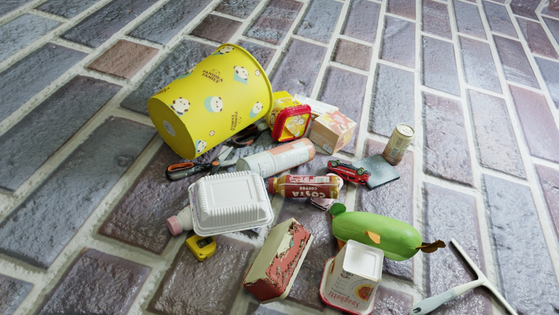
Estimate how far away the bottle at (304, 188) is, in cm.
99.3
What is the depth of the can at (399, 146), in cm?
115.5
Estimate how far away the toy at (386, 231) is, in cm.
87.9
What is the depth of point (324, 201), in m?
1.018
